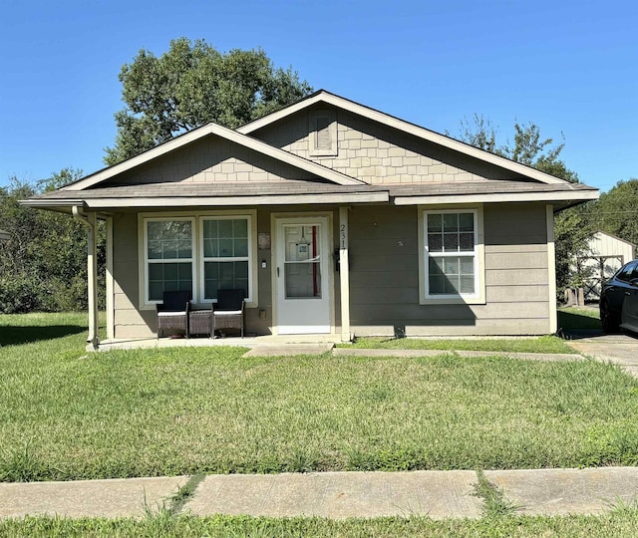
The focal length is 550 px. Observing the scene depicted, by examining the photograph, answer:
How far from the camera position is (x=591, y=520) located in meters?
3.00

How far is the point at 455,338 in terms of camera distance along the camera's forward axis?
9844 mm

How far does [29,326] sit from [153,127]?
1798 centimetres

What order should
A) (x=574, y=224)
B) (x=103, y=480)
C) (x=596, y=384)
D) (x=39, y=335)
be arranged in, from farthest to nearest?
1. (x=574, y=224)
2. (x=39, y=335)
3. (x=596, y=384)
4. (x=103, y=480)

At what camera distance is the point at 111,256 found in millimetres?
10133

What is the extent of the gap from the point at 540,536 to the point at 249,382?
4.00 meters

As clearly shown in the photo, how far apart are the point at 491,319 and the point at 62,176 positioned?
19.4 metres

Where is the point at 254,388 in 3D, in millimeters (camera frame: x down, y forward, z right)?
(1307, 6055, -705)

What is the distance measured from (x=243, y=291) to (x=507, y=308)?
4.75 metres

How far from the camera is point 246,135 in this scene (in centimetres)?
976

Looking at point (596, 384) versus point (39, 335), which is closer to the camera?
point (596, 384)

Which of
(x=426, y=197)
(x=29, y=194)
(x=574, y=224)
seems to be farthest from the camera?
(x=29, y=194)

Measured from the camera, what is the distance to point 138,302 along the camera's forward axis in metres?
10.1

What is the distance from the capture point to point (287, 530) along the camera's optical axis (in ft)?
9.73

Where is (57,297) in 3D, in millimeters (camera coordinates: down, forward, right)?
(994, 19312, -9154)

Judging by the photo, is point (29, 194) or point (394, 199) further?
point (29, 194)

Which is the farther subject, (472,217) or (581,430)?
(472,217)

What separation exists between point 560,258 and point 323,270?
46.3 ft

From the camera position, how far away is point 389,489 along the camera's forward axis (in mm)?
3480

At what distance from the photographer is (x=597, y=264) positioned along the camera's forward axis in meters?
24.8

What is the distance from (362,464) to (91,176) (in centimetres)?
756

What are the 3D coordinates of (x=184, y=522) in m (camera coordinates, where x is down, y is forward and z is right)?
(1.41, 3.07, -0.75)

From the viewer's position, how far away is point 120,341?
9.82 m
